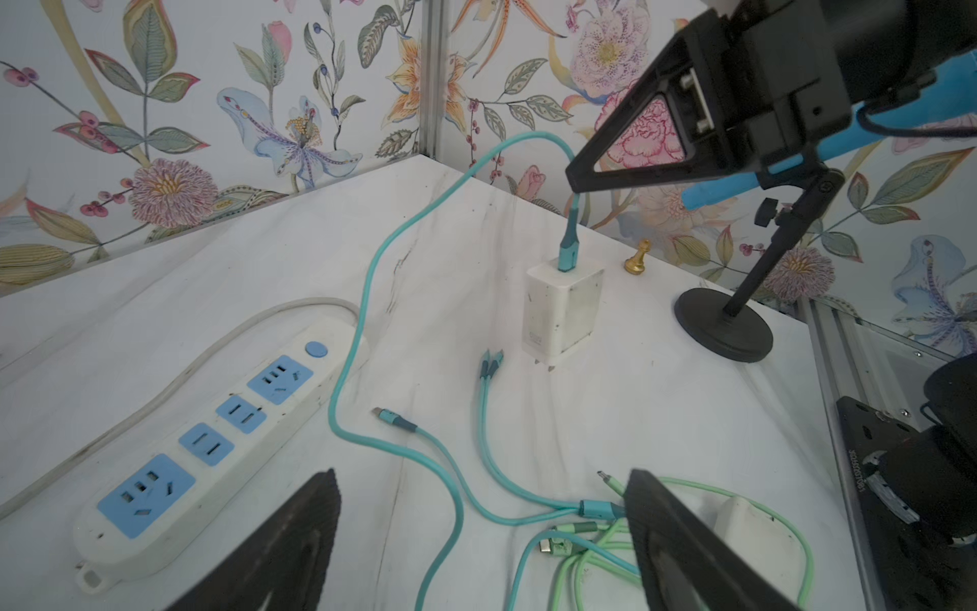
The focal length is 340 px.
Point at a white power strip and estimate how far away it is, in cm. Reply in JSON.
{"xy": [144, 516], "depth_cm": 19.0}
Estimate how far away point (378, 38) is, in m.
0.573
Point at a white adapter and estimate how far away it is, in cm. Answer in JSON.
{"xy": [561, 304], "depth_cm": 20.5}
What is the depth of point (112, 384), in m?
0.269
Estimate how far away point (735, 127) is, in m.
0.145
